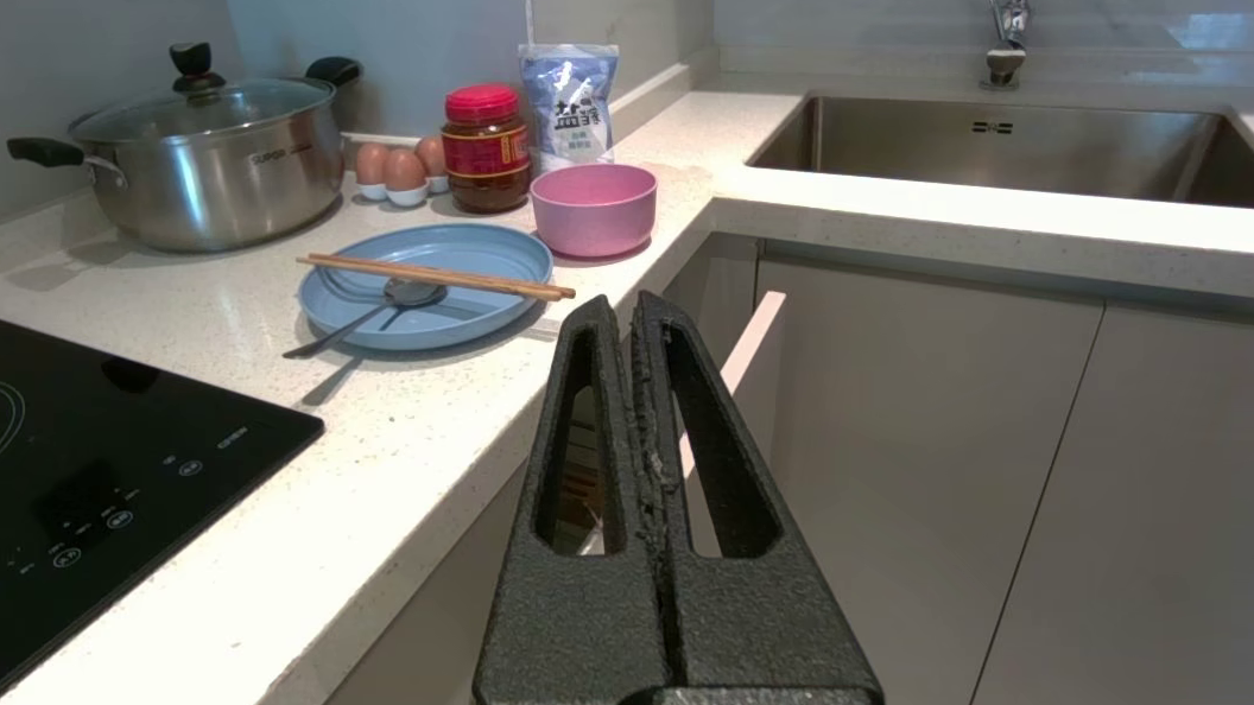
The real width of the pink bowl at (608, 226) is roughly 0.107 m.
